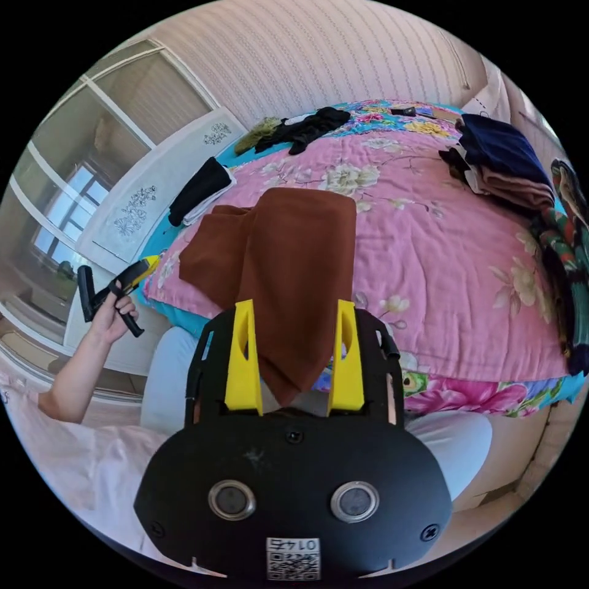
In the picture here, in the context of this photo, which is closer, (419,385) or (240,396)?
(240,396)

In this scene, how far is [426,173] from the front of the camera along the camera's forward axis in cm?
24.6

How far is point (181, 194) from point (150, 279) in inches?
14.78

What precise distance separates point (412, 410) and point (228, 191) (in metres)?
0.80

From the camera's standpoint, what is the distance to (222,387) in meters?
0.06

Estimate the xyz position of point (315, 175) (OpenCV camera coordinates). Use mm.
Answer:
(50, -333, 385)

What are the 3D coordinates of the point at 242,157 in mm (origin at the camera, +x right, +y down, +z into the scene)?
(-311, -822, 756)

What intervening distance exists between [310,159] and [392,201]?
1.104 feet

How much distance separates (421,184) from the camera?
24.2cm

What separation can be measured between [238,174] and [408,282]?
75.8 cm

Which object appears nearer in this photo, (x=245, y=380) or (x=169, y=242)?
(x=245, y=380)

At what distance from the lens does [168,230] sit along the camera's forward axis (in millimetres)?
704

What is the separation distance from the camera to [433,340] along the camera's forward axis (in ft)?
0.53

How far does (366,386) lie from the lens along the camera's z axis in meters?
0.06

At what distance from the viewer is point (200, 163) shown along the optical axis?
910 mm

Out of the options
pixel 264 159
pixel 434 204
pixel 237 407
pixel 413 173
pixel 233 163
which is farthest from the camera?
pixel 233 163

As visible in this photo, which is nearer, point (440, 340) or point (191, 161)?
point (440, 340)

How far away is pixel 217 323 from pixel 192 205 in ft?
2.18

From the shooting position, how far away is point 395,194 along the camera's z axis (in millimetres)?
256

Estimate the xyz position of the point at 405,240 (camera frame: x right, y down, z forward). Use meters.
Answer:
(0.162, -0.089, 0.215)

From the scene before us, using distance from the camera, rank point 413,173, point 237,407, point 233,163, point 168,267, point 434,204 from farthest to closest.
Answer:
1. point 233,163
2. point 168,267
3. point 413,173
4. point 434,204
5. point 237,407

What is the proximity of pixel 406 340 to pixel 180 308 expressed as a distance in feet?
1.60

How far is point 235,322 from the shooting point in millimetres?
93
